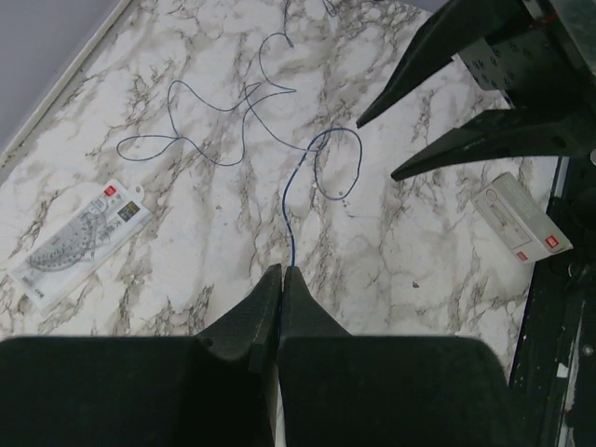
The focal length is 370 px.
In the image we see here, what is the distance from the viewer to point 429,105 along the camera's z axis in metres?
0.555

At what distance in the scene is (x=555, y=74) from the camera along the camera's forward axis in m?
0.162

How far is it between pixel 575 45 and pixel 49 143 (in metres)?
0.601

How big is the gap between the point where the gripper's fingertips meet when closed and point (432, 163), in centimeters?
14.0

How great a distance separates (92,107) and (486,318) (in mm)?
622

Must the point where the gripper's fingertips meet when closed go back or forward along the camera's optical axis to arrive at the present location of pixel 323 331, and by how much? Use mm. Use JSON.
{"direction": "back", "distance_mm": 68}

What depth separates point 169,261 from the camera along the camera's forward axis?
1.537 feet

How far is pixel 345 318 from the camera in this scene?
45.3 cm

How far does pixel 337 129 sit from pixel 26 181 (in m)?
0.441

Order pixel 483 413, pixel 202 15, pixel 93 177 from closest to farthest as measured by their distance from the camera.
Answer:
pixel 483 413 < pixel 93 177 < pixel 202 15

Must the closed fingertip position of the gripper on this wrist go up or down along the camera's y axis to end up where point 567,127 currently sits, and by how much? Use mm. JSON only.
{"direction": "up", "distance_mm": 64}

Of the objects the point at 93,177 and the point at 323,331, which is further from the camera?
the point at 93,177

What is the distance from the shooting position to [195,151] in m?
0.518

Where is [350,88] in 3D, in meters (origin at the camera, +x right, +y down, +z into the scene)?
(0.076, -0.214, 0.560)

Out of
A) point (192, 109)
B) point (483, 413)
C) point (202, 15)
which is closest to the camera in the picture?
point (483, 413)

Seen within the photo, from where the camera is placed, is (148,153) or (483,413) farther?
(148,153)

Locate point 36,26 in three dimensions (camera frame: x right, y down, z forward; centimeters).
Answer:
(-36.6, -27.9, 50.1)

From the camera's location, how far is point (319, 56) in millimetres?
577

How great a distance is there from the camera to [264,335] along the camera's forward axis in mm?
79

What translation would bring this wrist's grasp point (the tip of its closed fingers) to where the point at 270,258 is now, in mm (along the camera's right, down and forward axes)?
(-33, 21, 325)

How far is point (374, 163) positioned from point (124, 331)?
39.5cm

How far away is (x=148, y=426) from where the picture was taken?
29 millimetres

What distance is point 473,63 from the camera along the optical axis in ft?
0.747

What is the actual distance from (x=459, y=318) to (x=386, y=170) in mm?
219

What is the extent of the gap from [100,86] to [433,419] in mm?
650

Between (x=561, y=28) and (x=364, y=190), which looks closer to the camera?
(x=561, y=28)

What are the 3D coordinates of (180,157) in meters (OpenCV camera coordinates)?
(-0.171, -0.099, 0.515)
